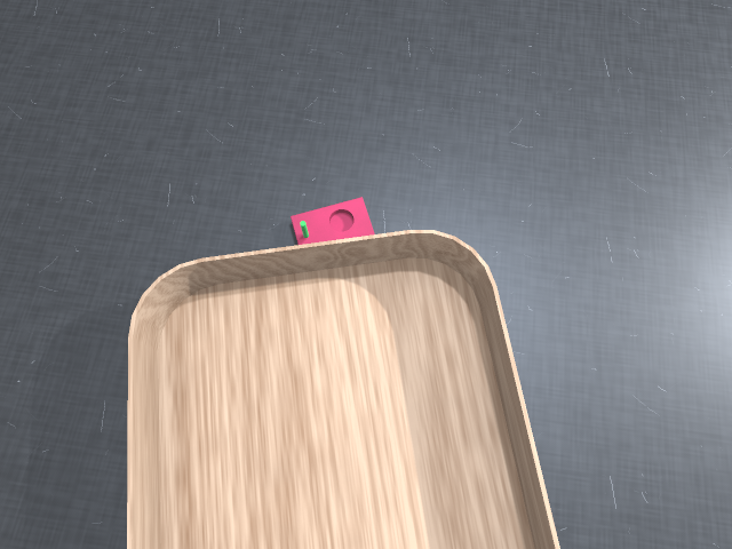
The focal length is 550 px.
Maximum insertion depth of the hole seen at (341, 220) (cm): 0.6
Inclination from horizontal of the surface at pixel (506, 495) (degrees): 0
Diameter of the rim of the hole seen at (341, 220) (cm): 2.2
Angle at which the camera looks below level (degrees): 70
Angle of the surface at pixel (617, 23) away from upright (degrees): 90
